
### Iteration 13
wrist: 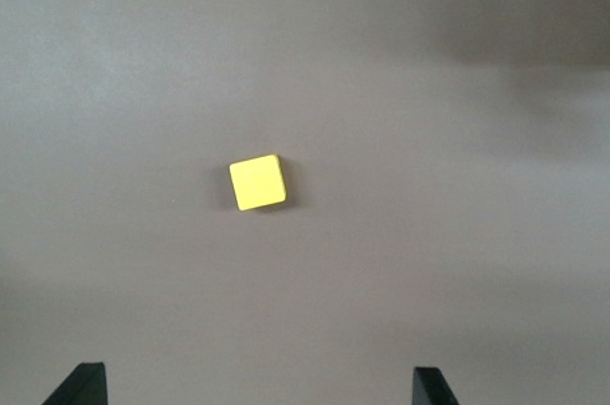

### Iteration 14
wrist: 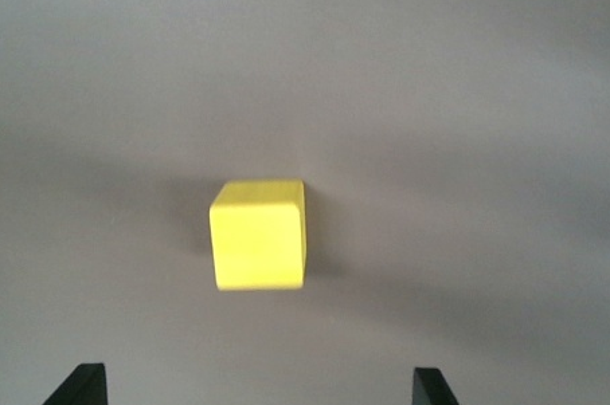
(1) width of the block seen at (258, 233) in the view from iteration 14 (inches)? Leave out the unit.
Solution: 2.0
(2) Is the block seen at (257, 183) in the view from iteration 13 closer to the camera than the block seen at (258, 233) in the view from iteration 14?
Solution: No.
